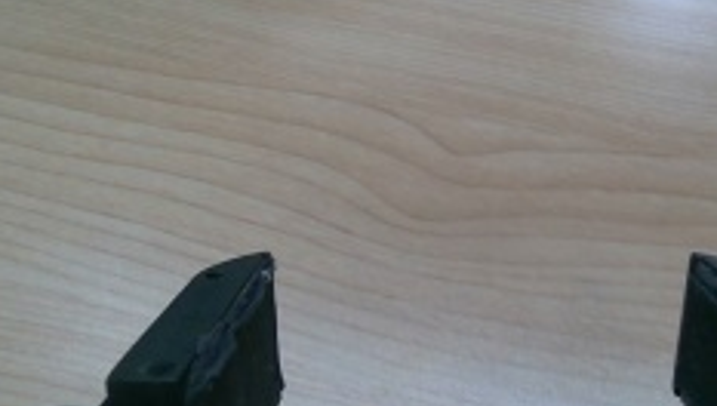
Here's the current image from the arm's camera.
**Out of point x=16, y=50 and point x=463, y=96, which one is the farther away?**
Point x=16, y=50

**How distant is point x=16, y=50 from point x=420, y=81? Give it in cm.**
About 14.2cm

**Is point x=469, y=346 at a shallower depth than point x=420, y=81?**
Yep

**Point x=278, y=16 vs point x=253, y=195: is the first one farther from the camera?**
Yep

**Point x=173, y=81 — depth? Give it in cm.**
About 22.5cm

